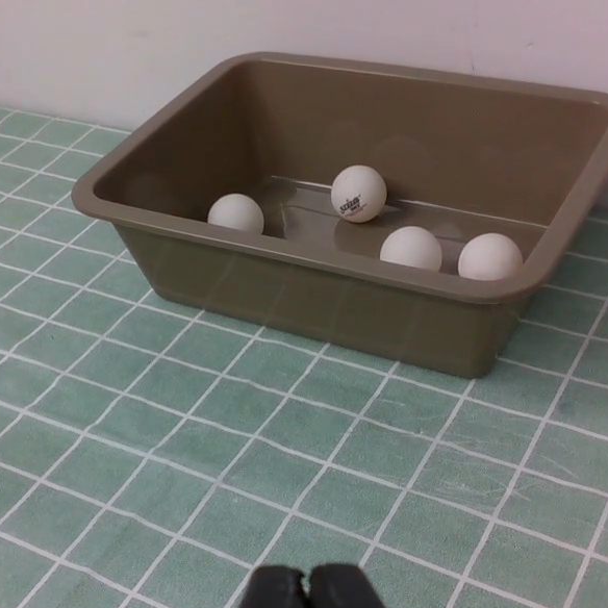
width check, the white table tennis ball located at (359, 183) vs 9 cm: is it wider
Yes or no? no
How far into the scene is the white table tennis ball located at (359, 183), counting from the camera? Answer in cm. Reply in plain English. I'd estimate 60.8 cm.
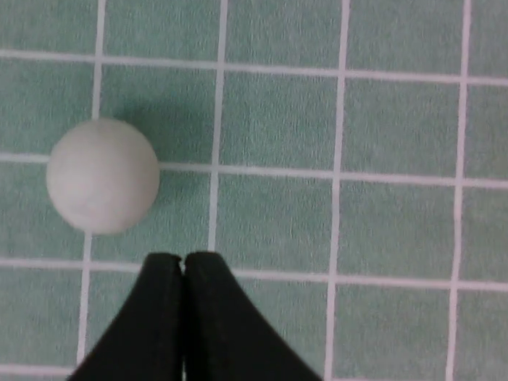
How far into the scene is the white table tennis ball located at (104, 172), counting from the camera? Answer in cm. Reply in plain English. I'd estimate 21.6 cm.
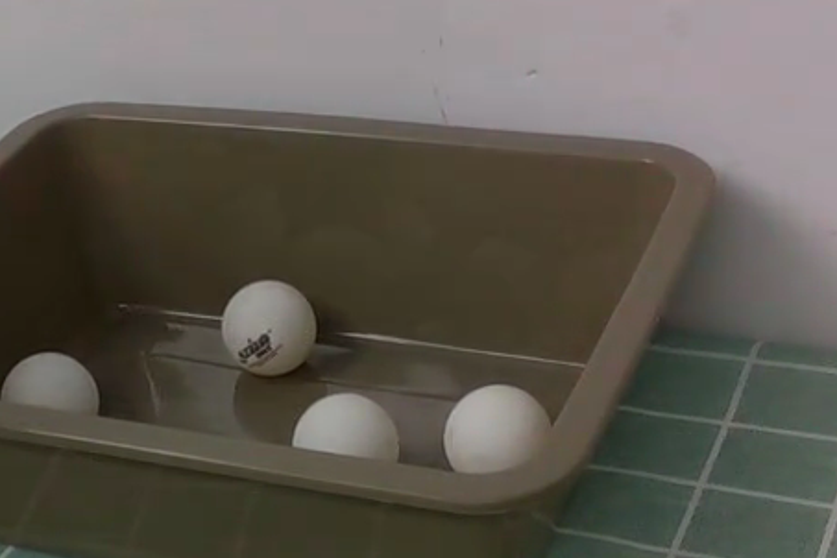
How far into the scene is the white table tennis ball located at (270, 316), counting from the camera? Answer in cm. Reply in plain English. I'd estimate 70.4 cm.
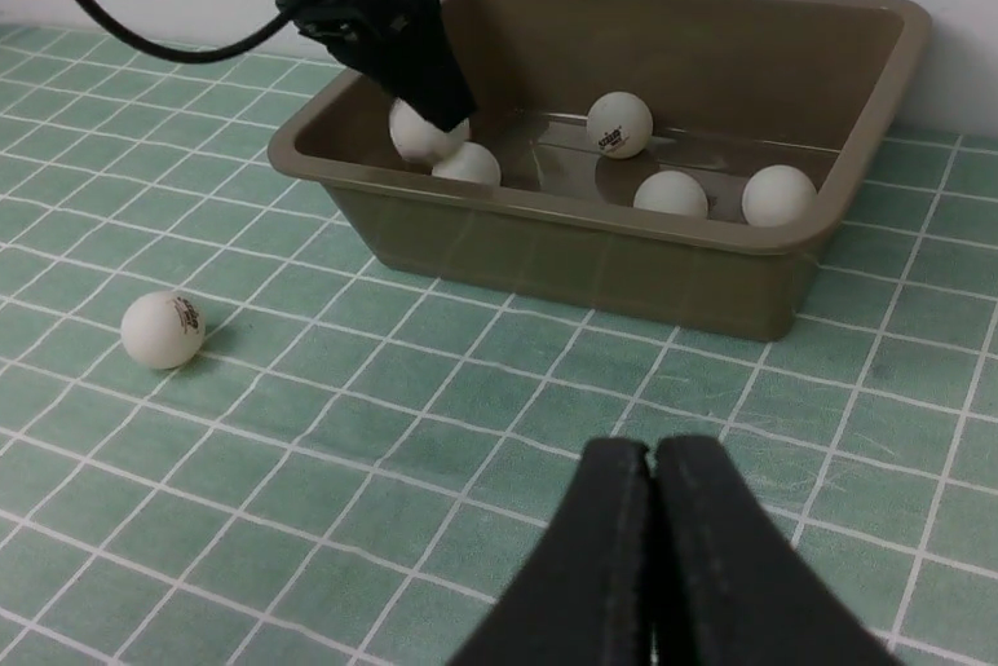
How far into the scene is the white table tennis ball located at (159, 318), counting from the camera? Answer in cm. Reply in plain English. I'd estimate 61.0 cm.
